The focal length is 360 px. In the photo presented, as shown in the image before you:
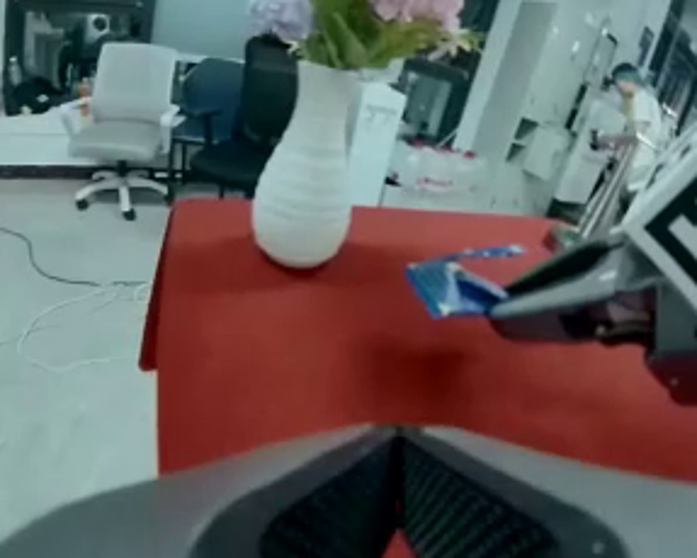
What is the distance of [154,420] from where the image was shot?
996 millimetres

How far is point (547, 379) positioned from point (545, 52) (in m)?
2.979

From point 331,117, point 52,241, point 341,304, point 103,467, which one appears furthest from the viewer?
point 52,241

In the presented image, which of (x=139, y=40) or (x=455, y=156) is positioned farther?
(x=455, y=156)

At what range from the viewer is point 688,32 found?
3.187 meters

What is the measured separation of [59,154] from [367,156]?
1.995 metres

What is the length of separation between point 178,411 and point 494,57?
3475 millimetres

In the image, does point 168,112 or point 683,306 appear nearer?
point 683,306

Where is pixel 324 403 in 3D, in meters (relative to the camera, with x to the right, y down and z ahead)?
(-0.018, 0.090, 0.259)

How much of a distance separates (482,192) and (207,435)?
10.474ft

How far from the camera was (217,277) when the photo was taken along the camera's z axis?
348 millimetres

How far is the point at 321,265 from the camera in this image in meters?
0.404

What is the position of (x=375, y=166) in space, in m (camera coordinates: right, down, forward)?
(0.174, -0.766, 2.398)

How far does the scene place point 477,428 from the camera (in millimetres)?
261

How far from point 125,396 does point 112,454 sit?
19.5cm

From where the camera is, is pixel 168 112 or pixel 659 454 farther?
pixel 168 112

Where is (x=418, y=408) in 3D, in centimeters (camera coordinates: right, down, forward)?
(5.2, 10.0, 27.0)

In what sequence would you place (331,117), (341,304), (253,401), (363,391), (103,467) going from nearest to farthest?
(253,401) → (363,391) → (331,117) → (341,304) → (103,467)

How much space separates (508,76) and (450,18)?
3094 mm

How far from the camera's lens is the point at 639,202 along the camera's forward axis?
14.1cm

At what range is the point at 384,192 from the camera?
2661 mm

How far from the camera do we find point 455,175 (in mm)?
2871

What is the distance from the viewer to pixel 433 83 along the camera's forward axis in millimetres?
3035
